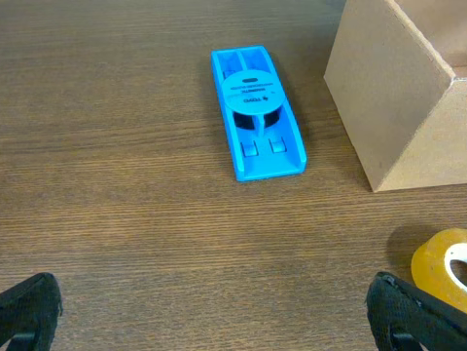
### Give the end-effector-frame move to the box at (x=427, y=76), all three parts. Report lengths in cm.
11.2 centimetres to the right / 4.7 centimetres up / 10.1 centimetres forward

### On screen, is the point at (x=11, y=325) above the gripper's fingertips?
no

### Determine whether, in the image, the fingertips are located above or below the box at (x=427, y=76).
below

